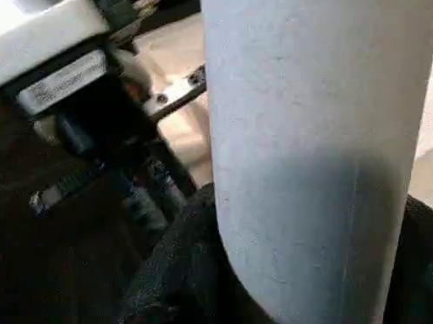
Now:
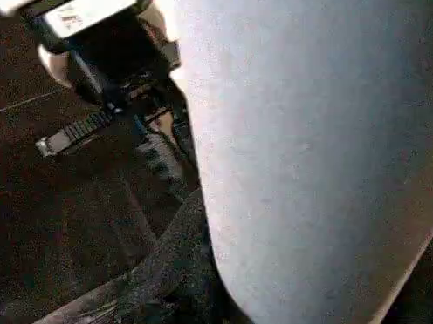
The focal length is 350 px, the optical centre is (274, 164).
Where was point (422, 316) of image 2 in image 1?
on the gripper
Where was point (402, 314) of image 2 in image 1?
on the gripper
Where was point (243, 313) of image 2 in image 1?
on the gripper
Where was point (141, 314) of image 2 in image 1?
on the gripper
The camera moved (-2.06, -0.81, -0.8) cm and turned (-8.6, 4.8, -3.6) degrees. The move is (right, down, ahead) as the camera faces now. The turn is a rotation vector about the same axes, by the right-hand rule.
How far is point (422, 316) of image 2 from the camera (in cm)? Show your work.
Same point in image 1: it moves with the camera, so can't triangulate
Depth ~ 7.3 cm
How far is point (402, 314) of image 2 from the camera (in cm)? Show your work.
Same point in image 1: it moves with the camera, so can't triangulate
Depth ~ 7.8 cm
